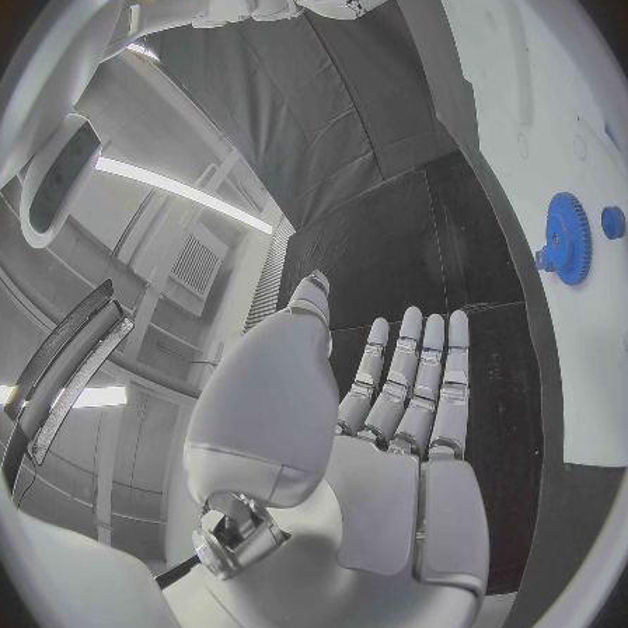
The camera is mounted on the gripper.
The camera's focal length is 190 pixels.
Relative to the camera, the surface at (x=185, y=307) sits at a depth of 1.67 m.
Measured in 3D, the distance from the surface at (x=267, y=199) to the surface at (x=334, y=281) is 2.12 m.
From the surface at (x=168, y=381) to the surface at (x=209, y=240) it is 1.24 m.
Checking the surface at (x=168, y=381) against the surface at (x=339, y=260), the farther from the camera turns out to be the surface at (x=168, y=381).
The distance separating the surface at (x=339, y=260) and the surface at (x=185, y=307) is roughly 1.60 m.
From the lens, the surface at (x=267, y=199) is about 2.53 m away.
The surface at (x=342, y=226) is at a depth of 1.08 m.
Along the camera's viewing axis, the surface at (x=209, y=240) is 1.85 m out.
